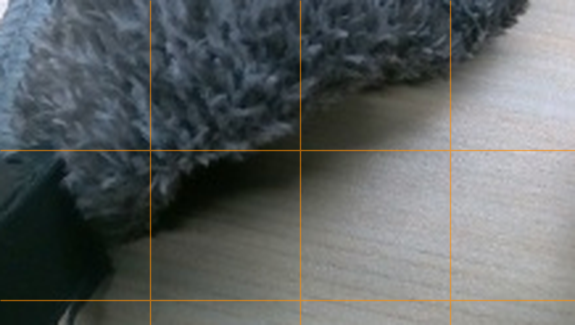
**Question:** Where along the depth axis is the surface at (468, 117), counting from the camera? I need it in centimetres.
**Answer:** 11.1 cm

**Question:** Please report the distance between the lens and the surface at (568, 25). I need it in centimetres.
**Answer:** 11.8 cm

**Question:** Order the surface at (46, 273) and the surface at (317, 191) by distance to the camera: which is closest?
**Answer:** The surface at (46, 273)

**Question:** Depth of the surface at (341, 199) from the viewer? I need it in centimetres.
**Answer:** 10.5 cm

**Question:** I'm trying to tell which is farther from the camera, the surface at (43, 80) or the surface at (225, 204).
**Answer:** The surface at (225, 204)

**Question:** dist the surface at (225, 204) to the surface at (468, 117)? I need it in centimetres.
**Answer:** 5.0 cm

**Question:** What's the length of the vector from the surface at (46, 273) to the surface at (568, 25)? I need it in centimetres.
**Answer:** 11.0 cm

